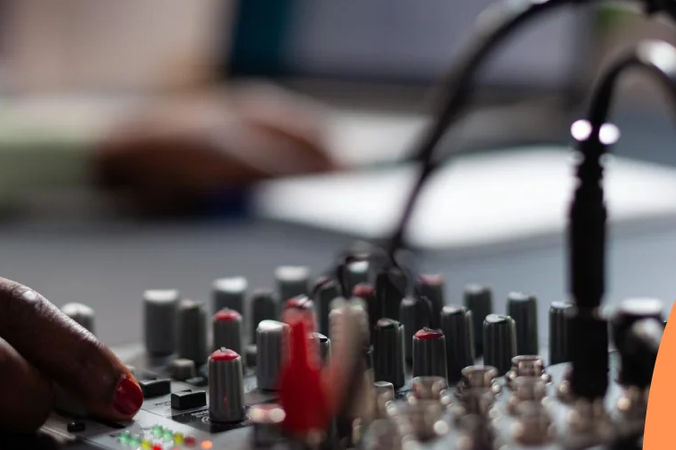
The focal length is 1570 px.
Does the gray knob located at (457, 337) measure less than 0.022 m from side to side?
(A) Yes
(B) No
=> A
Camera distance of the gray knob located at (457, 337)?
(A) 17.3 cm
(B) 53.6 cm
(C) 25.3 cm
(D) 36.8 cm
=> B
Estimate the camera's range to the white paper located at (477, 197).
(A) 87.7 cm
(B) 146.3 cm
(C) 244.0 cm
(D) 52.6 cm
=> A
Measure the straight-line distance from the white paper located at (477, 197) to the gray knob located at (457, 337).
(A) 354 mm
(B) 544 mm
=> A
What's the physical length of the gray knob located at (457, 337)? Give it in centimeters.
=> 2.3 cm
